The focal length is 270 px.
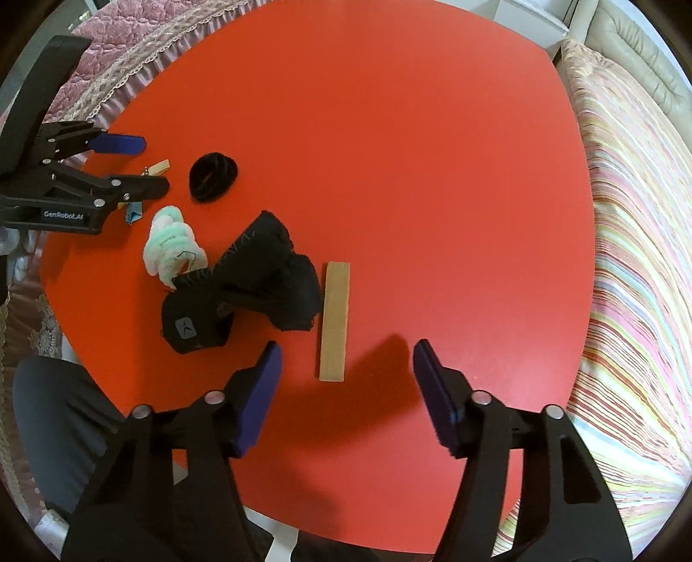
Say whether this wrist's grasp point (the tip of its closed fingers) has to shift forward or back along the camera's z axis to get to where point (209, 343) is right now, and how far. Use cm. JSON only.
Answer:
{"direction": "back", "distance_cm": 1.8}

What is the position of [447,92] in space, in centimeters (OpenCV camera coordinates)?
(9.1, -16.7, 18.0)

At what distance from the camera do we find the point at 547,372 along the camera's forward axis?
0.125 metres

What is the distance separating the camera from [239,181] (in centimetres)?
15.9

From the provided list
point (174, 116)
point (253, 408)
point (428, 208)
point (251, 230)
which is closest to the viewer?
point (253, 408)

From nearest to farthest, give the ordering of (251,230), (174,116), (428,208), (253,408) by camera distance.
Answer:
(253,408), (251,230), (428,208), (174,116)

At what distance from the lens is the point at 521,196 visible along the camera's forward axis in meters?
0.154

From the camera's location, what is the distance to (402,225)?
148 mm

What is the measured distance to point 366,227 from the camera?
0.148 m

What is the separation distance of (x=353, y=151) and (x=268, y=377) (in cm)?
14.4

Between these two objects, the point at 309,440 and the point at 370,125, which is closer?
the point at 309,440

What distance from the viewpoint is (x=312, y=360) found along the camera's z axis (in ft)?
0.431

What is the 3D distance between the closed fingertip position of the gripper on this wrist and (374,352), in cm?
1.4

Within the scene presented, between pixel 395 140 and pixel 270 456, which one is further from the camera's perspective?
pixel 395 140

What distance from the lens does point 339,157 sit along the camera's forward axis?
16.1cm

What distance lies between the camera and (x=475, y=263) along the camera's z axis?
14.2 cm

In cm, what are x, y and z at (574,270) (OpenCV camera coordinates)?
(16.6, -0.7, 14.0)

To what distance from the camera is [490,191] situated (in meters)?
0.154

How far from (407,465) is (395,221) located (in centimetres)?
13.8

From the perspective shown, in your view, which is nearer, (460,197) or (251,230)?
(251,230)

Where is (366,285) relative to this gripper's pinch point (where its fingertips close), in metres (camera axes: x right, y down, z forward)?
(0.010, -0.034, 0.011)

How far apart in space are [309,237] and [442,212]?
0.265 feet

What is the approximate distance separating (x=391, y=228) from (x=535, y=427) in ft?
0.401

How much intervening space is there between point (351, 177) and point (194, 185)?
0.102 metres

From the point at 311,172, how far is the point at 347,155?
0.027 metres

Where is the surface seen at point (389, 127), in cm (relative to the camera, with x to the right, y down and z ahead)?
(3.2, -11.0, 16.8)

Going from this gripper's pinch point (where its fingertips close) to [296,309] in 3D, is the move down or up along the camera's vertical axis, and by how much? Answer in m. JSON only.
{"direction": "up", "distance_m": 0.025}
